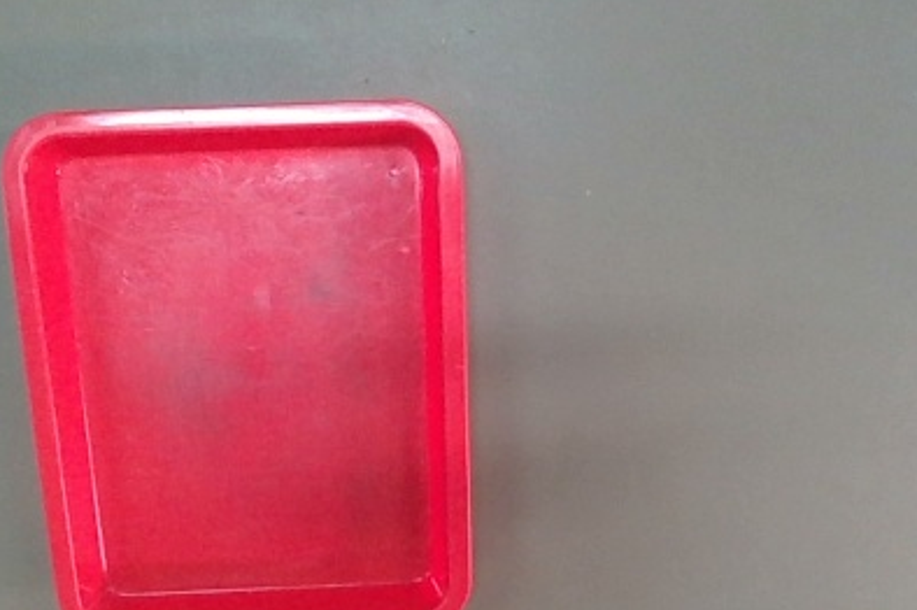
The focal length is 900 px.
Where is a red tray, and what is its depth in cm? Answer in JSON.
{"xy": [243, 285], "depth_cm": 55.7}
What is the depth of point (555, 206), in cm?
55.5
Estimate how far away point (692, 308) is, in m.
0.573
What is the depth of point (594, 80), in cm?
53.9
